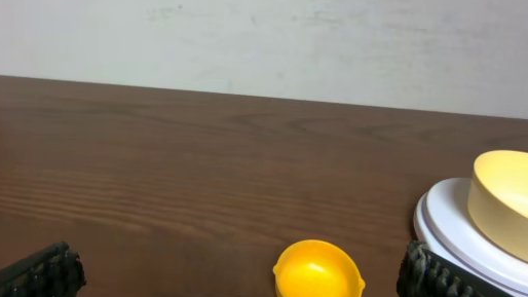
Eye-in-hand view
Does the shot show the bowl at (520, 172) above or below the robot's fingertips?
In the shot, the bowl at (520, 172) is above the robot's fingertips.

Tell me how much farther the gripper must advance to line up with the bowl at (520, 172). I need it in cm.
Roughly 20.5 cm.

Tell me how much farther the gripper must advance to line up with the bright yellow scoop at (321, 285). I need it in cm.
Roughly 12.3 cm.

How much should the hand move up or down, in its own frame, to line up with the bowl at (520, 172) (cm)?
The up/down offset of the bowl at (520, 172) from the tool axis, in the gripper's own frame, is 8.8 cm down.

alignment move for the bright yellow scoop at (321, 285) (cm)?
About 6.4 cm to the right and 14.7 cm down.

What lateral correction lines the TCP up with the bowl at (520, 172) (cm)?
26.6 cm to the right to line up with the bowl at (520, 172).

